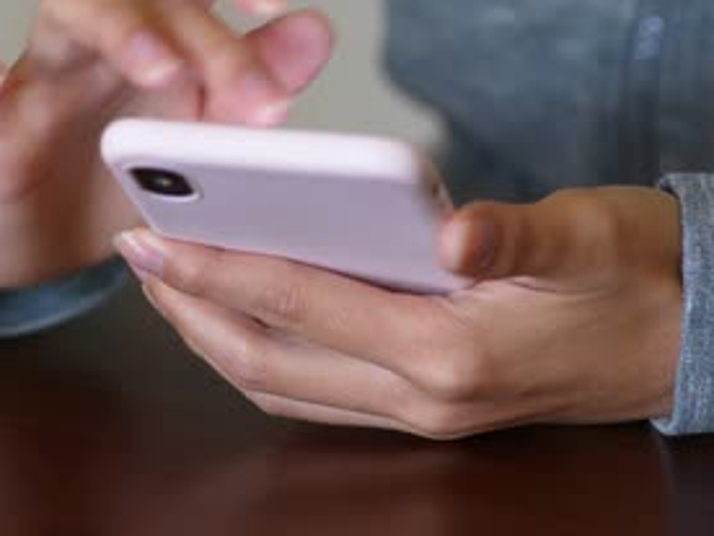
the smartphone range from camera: 35.8 inches
